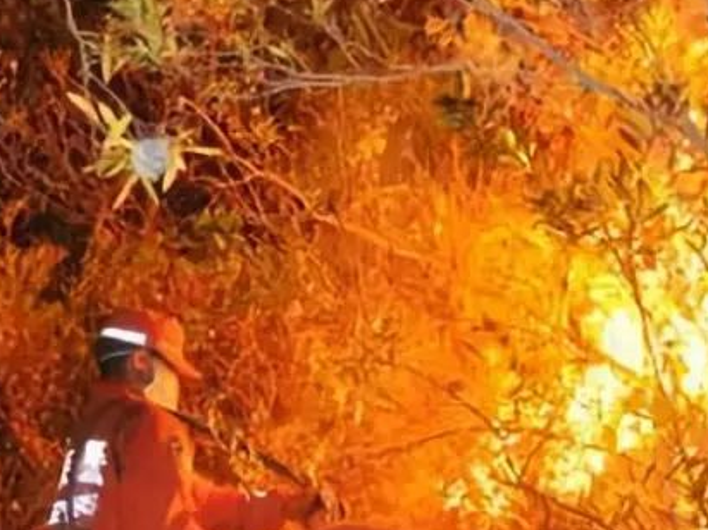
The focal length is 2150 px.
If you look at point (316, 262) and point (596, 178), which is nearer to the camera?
point (596, 178)

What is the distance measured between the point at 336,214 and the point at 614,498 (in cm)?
231

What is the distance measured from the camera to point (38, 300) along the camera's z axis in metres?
9.70

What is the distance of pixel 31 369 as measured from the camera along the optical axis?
959 centimetres

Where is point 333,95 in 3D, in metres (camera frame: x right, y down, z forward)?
(-0.08, -0.69, 8.83)

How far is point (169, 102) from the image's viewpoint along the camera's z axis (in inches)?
293

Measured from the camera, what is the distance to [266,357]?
8857 millimetres

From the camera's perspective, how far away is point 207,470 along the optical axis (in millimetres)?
8699

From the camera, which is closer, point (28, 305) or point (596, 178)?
point (596, 178)

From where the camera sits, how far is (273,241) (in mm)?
8866

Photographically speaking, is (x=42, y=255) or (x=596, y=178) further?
(x=42, y=255)

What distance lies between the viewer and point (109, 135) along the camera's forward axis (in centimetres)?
514

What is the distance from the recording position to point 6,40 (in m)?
10.0

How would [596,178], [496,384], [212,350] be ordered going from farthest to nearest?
[212,350], [496,384], [596,178]

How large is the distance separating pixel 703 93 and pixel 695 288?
539 mm

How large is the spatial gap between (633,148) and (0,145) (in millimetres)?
4074

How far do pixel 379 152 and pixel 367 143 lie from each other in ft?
0.78

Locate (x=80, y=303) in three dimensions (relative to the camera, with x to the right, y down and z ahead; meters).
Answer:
(-1.22, 0.17, 9.61)

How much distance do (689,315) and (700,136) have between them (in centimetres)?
60

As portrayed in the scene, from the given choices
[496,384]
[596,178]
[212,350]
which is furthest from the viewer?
[212,350]

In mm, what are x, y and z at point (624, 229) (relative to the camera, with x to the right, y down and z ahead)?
(724, -95, 5741)

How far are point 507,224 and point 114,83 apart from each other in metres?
2.69

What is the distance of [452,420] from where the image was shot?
7840 mm
